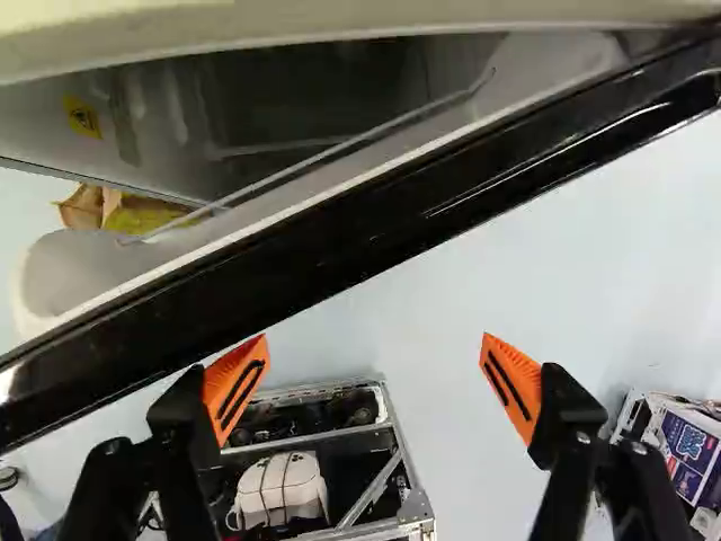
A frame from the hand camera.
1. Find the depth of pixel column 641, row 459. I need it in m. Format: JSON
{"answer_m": 0.094}
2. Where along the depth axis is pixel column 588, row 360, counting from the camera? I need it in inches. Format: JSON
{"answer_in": 44.3}
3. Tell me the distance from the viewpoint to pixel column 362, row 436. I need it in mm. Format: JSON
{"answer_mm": 671}
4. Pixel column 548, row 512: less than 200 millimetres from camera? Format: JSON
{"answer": true}
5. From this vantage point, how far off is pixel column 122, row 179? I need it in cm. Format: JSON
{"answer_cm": 25.6}
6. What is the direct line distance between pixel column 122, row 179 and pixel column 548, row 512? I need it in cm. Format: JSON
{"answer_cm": 38.3}
